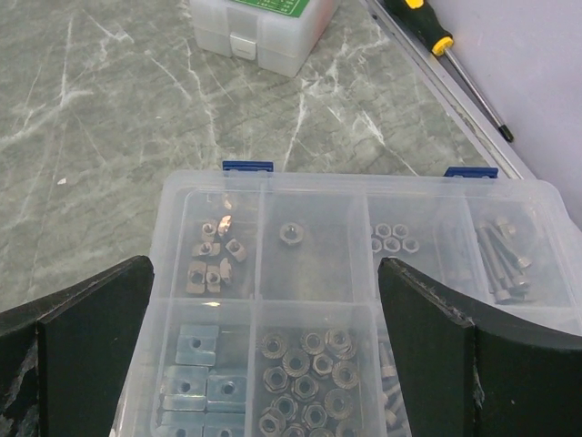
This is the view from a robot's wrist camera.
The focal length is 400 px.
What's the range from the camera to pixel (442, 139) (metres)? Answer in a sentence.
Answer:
Along the camera's viewing axis, pixel (442, 139) is 0.28 meters out.
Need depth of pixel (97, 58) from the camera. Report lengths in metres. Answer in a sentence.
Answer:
Looking through the camera, pixel (97, 58) is about 0.30 meters away.
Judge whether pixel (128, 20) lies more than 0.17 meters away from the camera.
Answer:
yes
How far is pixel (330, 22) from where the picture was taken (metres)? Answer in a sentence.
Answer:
Pixel (330, 22) is at a depth of 0.33 meters.
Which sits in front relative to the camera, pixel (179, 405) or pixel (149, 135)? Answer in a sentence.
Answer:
Between pixel (179, 405) and pixel (149, 135), the lens is nearest to pixel (179, 405).
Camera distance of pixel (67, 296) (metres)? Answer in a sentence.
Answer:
The camera sees pixel (67, 296) at a depth of 0.10 meters.
